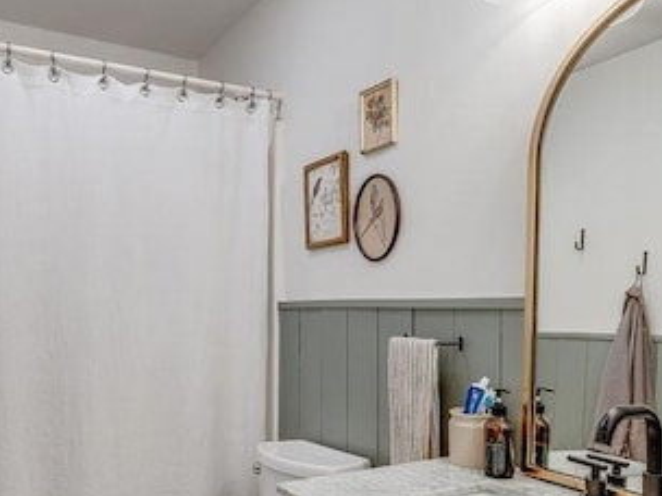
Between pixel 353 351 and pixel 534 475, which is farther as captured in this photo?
pixel 353 351

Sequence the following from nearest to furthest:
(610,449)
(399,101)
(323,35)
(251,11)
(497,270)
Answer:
(610,449) < (497,270) < (399,101) < (323,35) < (251,11)

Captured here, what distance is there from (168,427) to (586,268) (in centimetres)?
138

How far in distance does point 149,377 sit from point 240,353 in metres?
0.34

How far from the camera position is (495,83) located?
1.46m

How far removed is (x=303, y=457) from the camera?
1789mm

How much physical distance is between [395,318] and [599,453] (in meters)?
0.67

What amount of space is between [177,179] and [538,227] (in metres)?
1.22

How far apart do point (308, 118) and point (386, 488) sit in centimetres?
135

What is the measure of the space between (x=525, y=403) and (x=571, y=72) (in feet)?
2.25

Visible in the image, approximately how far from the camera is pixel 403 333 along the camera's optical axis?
1.65 meters

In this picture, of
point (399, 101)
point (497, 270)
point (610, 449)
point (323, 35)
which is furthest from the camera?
point (323, 35)

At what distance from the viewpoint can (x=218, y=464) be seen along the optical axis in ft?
6.64

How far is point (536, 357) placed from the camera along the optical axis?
129 cm

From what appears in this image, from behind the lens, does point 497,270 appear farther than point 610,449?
Yes

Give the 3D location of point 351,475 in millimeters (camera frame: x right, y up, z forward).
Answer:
(40, -487, 1239)

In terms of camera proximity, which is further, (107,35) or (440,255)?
(107,35)

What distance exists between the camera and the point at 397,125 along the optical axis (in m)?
1.72

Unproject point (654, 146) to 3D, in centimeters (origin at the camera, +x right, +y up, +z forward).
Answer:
(57, 17, 115)

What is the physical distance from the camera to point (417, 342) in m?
1.52

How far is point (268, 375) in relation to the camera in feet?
7.25

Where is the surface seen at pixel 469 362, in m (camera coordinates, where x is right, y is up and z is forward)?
(0.33, -0.28, 1.46)

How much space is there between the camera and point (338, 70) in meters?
1.97
